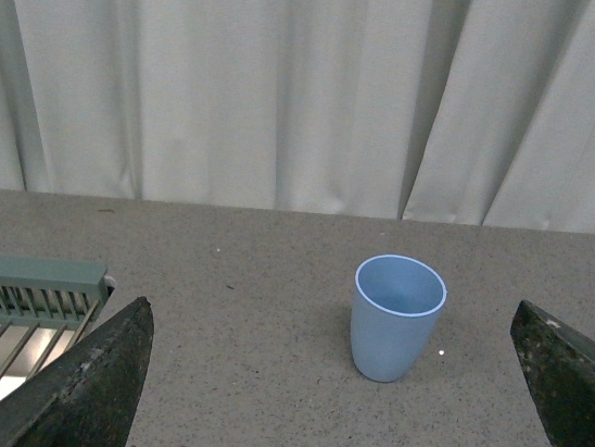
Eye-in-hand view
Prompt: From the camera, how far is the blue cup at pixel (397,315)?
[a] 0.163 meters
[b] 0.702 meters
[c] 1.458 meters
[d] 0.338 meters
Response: d

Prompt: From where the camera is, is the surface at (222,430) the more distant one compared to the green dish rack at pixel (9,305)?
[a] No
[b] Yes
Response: a

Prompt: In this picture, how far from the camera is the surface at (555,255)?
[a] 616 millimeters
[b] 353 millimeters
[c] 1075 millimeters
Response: a

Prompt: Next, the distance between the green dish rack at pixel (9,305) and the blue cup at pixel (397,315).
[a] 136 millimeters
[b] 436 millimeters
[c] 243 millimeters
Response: b

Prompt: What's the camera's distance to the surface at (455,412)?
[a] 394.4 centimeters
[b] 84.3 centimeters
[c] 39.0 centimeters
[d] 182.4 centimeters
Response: c

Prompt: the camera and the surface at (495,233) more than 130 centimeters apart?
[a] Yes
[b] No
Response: b

